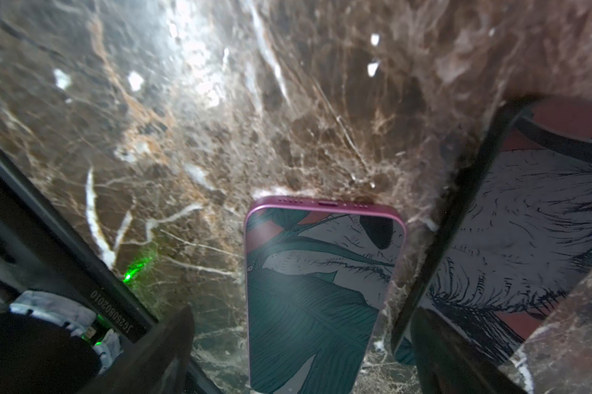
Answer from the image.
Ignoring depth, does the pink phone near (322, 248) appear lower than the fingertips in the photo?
No.
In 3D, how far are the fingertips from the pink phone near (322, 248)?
3.1 centimetres.
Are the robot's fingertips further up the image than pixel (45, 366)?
Yes.
